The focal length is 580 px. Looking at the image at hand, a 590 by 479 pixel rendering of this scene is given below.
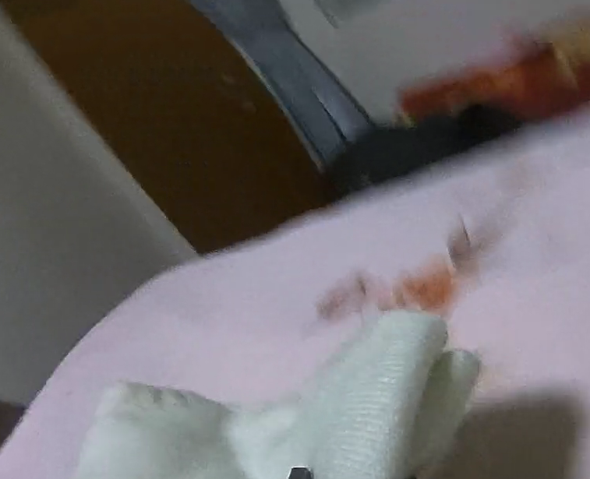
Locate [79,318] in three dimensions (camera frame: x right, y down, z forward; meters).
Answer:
(-0.840, 0.281, 2.125)

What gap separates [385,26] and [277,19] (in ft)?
1.051

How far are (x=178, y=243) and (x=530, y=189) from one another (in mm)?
2280

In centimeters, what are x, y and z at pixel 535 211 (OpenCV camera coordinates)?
(10.7, -1.5, 24.5)

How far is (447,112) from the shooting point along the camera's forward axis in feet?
3.045

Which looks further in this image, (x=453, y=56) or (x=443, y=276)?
(x=453, y=56)

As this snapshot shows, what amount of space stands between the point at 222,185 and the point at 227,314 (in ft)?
6.048

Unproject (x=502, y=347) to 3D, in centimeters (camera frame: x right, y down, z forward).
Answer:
(7.1, 3.6, 18.7)

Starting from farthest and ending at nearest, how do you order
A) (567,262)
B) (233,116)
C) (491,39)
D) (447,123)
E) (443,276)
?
1. (233,116)
2. (491,39)
3. (447,123)
4. (443,276)
5. (567,262)

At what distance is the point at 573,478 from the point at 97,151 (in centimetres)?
242.6

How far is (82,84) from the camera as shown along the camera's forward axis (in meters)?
2.175

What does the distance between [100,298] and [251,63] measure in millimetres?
1077

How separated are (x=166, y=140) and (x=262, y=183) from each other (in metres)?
0.426

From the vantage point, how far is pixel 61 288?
6.926 ft

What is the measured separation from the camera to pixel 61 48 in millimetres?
2107

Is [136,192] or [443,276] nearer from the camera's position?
[443,276]

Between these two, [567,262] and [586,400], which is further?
[567,262]

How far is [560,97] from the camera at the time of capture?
0.848 metres

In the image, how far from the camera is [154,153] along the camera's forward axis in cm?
223.2

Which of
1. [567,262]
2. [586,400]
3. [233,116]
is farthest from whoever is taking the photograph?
[233,116]

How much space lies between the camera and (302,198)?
204.4 cm

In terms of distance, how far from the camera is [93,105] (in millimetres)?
2217

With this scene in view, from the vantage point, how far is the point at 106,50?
203.6 cm
